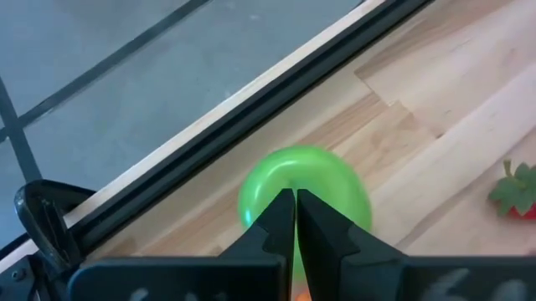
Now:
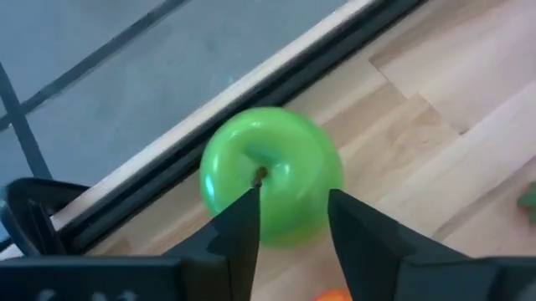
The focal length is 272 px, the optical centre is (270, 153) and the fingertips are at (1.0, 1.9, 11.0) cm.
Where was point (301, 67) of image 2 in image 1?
[293, 80]
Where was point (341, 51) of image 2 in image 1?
[329, 65]
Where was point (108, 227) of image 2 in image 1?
[114, 226]
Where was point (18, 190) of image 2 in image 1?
[33, 190]
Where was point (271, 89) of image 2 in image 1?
[265, 100]
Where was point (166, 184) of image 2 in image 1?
[169, 186]
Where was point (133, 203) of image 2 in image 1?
[139, 203]
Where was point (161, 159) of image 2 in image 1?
[166, 162]
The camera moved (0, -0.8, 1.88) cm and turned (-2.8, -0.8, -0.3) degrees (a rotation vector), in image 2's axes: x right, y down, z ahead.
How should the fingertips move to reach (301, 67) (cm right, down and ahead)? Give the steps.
Match in image 1: (293, 80)
Lens distortion: small
Corrected for the turn = (293, 80) rotated by (2.8, 0.8, 0.3) degrees = (298, 66)
Parallax in x = 298 − 301 = -3 px, too small to triangulate
Estimated depth ≈ 19.9 cm
Right of the camera = (x − centre x) × depth ÷ focal length = (301 − 270) × 19.9 ÷ 272 = 2.3 cm
Down from the camera = (y − centre y) × depth ÷ focal length = (67 − 153) × 19.9 ÷ 272 = -6.3 cm
From the fingertips = (right, down, depth) − fingertips = (2.3, -6.3, 19.9) − (1.0, 1.9, 11.0) = (1.3, -8.2, 8.9) cm
Is that point where the fingertips would close? no
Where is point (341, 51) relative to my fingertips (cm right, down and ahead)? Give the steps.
Match in image 1: (329, 65)
Lens distortion: small
Corrected for the turn = (329, 65) rotated by (2.8, 0.8, 0.3) degrees = (335, 50)
Parallax in x = 335 − 341 = -6 px, too small to triangulate
Estimated depth ≈ 19.7 cm
Right of the camera = (x − centre x) × depth ÷ focal length = (341 − 270) × 19.7 ÷ 272 = 5.1 cm
Down from the camera = (y − centre y) × depth ÷ focal length = (51 − 153) × 19.7 ÷ 272 = -7.4 cm
From the fingertips = (right, down, depth) − fingertips = (5.1, -7.4, 19.7) − (1.0, 1.9, 11.0) = (4.1, -9.3, 8.7) cm
Is that point where the fingertips would close? no
